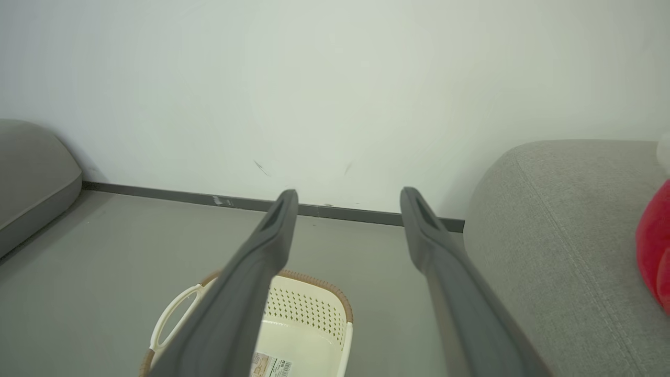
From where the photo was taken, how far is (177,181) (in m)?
0.846

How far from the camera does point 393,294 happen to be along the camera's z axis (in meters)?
0.584

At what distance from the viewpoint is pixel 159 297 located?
0.612 metres

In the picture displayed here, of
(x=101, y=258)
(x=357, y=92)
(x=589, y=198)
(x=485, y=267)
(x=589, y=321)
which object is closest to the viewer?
(x=589, y=321)

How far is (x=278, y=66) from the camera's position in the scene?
0.542 meters

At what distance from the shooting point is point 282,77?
1.817ft

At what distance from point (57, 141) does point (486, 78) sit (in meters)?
1.265

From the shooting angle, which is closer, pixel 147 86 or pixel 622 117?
pixel 622 117

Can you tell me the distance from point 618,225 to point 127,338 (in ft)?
2.774

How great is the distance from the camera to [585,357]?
205mm

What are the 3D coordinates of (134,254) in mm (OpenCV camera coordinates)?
(-589, 196, 729)

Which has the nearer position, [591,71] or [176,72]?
[591,71]

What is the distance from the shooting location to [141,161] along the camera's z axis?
827 millimetres

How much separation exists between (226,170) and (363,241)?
45.1 centimetres

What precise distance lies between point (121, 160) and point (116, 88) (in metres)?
0.281

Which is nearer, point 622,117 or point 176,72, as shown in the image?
point 622,117

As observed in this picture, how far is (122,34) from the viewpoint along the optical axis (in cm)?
57.5

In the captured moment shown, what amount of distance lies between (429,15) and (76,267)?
1.078 m

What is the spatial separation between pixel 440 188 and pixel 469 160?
9.8 centimetres

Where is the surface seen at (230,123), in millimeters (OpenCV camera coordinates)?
(-274, -163, 660)

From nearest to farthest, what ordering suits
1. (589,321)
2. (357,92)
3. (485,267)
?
(589,321)
(485,267)
(357,92)

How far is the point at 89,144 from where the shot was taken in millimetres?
832

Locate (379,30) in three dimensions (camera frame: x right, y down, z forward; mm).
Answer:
(77, -282, 460)
